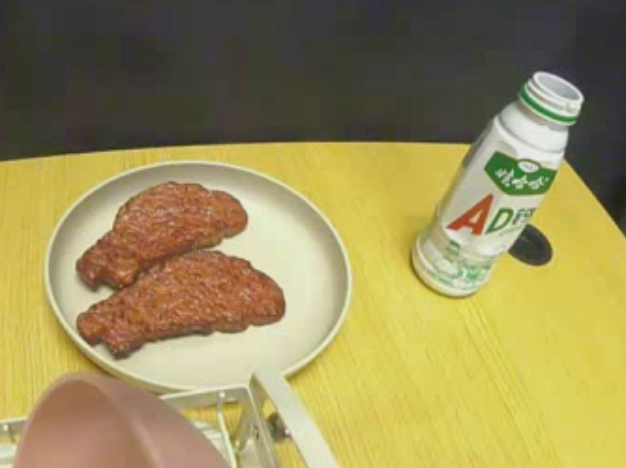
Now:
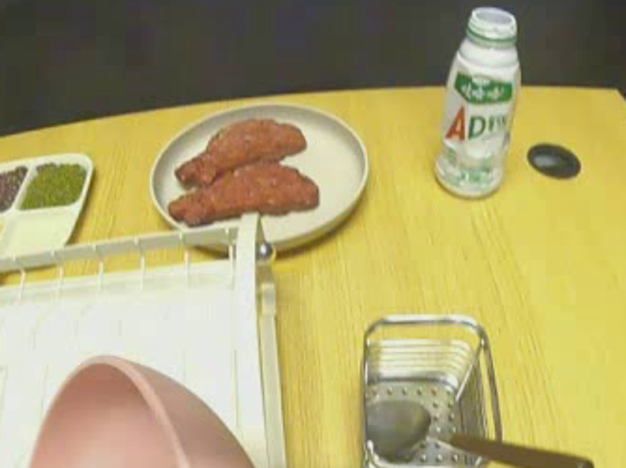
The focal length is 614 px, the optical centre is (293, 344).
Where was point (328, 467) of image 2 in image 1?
out of view
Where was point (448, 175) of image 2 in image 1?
[438, 270]
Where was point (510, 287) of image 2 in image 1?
[525, 411]
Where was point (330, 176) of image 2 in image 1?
[294, 274]
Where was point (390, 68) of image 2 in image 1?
[335, 115]
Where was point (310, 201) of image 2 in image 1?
[274, 310]
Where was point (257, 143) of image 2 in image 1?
[186, 220]
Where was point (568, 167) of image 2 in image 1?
[540, 251]
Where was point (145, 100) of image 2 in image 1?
[13, 144]
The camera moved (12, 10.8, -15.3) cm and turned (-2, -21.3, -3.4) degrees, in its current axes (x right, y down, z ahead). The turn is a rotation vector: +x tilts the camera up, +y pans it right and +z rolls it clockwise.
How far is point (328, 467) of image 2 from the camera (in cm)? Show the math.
In image 1: out of view, so can't triangulate
Depth ≈ 40.0 cm
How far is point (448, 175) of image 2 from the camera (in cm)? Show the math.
In image 1: (438, 270)
Lens distortion: too large to triangulate
Depth ≈ 51.9 cm
